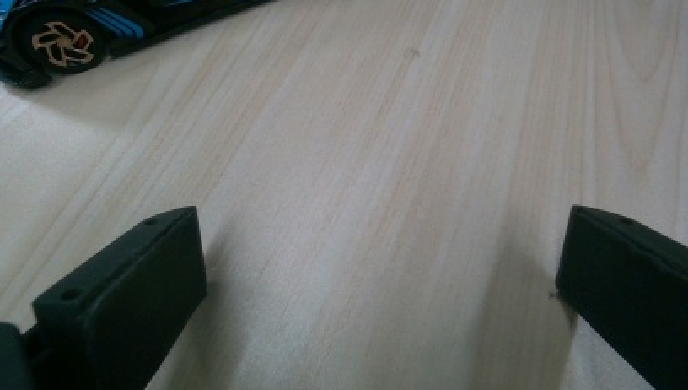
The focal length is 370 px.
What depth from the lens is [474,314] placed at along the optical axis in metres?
0.093

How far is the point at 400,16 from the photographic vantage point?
14.5 centimetres

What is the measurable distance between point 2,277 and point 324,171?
9.1 centimetres

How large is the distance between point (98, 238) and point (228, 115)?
0.053 metres

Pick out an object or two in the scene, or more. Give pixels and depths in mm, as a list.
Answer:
- car [63,36]: 120 mm

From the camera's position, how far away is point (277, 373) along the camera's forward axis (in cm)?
8.6

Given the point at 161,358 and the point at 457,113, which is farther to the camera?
the point at 457,113

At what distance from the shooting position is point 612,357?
0.290 feet

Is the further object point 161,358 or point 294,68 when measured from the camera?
point 294,68

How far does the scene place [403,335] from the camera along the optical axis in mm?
90

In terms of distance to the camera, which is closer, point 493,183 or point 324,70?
point 493,183

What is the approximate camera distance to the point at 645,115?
0.123 m

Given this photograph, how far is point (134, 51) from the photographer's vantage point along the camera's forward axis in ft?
0.443

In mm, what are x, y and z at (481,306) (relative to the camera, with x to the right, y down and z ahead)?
(35, 29, 94)

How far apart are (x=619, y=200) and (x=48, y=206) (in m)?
0.169

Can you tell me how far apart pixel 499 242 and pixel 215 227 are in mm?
80

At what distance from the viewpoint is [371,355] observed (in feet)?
0.289

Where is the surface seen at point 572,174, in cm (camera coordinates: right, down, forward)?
(7.0, -0.6, 11.2)
